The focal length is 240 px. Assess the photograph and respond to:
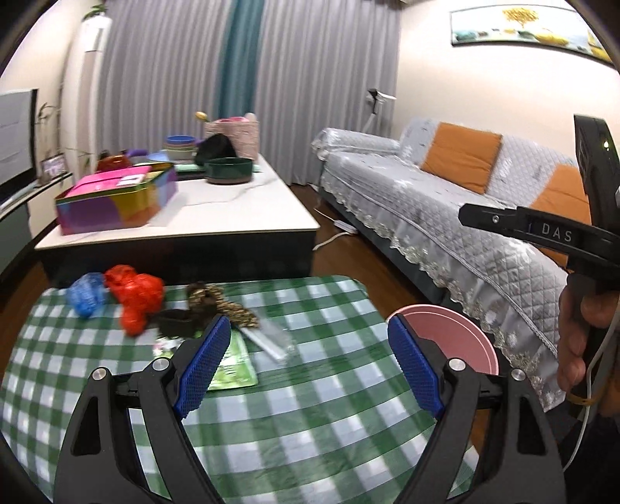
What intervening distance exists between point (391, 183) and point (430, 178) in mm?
372

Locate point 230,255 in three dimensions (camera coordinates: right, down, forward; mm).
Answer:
(-131, 4, 379)

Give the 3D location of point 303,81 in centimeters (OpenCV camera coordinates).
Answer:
(-5.8, -157.6, 178.0)

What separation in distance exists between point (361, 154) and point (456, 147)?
72.7 centimetres

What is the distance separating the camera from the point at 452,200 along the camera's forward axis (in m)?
0.76

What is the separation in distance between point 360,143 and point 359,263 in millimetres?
1084

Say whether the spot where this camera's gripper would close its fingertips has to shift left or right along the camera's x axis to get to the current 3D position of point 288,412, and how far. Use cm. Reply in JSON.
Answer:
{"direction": "left", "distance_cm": 2.3}

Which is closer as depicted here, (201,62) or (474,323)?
(474,323)

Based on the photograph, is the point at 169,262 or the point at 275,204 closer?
the point at 169,262

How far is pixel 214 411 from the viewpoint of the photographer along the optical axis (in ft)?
0.67

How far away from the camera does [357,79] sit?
1.88m

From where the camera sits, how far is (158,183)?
37.7 centimetres

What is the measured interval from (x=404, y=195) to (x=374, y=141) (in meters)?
1.07

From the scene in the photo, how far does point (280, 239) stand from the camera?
1.291ft

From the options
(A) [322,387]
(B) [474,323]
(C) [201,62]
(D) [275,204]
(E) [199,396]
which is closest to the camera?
(E) [199,396]

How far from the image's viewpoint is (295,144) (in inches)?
81.92

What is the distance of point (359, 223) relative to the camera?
1.32 m

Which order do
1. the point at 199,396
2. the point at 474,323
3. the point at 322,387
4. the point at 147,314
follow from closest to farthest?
the point at 199,396
the point at 322,387
the point at 147,314
the point at 474,323

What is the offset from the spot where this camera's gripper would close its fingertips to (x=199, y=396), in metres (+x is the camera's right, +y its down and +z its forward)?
(-0.042, 0.019, -0.059)

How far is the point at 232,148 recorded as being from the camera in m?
0.70

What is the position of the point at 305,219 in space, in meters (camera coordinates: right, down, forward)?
(-0.009, -0.062, 0.434)

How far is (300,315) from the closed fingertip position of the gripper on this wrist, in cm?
23.8

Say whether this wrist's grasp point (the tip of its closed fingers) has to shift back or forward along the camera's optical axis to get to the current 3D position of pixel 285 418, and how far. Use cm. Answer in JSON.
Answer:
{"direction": "forward", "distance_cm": 8.2}

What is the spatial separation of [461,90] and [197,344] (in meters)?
2.04

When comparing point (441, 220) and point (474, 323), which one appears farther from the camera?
point (441, 220)

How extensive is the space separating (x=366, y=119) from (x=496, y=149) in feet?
4.87

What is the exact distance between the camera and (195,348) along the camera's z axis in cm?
8.2
